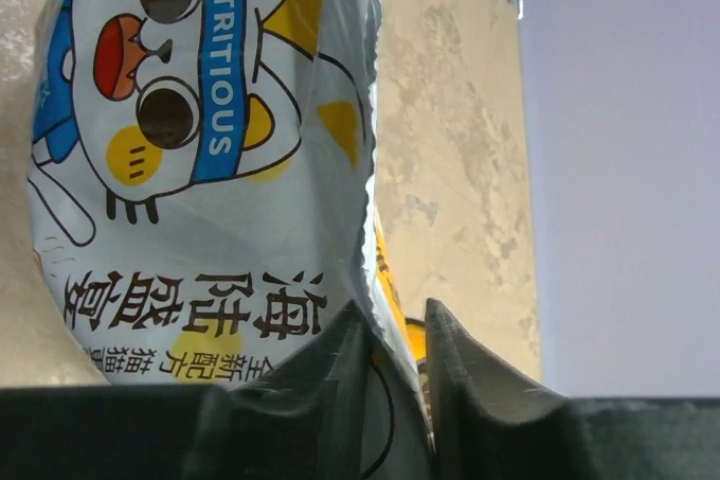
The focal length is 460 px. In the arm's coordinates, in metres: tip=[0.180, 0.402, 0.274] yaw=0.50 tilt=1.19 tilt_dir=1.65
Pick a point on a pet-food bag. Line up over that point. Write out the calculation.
Pet-food bag: pixel (200, 180)
Going straight down, the gripper lands at: (134, 339)
Gap right in the picture ≈ -0.048 m, ignoring height (the point only appears right of the landing spot because of the viewpoint)
Gap up in the picture ≈ 0.052 m
Picture right, in the arm's axes = (cos(yaw), sin(yaw)) = (cos(0.50), sin(0.50)) = (0.878, 0.479)
Picture up, in the arm's axes = (-sin(yaw), cos(yaw)) = (-0.479, 0.878)
Move = gap right × picture right + gap up × picture up = -0.048 × (0.878, 0.479) + 0.052 × (-0.479, 0.878) = (-0.067, 0.023) m
Target = tip + move = (0.180, 0.402) + (-0.067, 0.023) = (0.113, 0.425) m
Distance to move = √((-0.067)² + 0.023²) = 0.071 m
Lined up already (within 0.02 m)? 0.071 ≥ 0.02, so no
